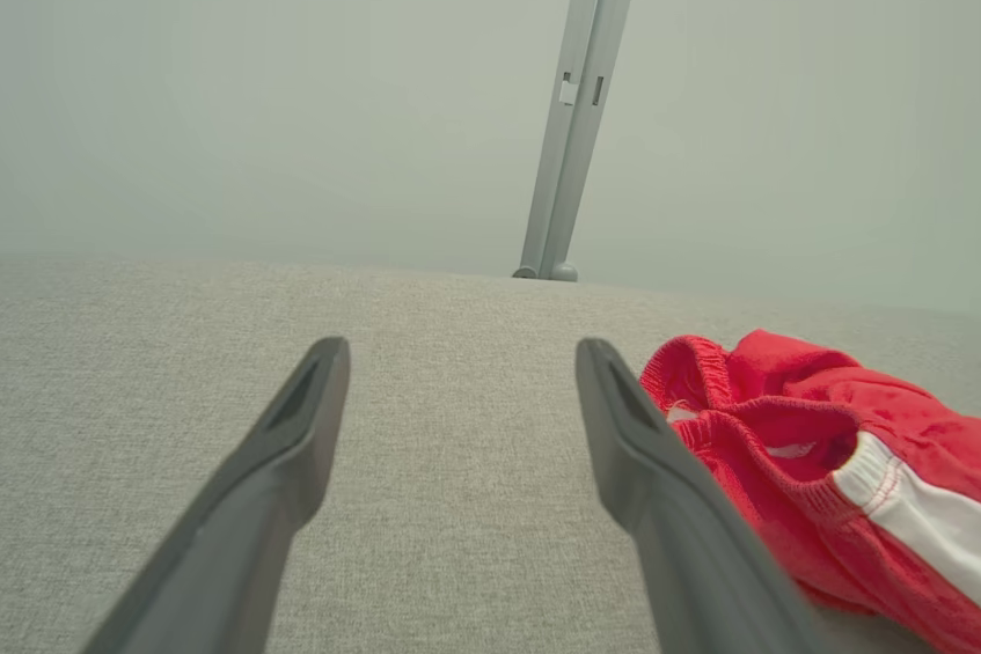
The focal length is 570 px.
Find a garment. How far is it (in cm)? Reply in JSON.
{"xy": [951, 524], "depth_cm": 17.7}
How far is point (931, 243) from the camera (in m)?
0.880
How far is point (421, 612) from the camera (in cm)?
20.5
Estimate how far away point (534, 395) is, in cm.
32.0
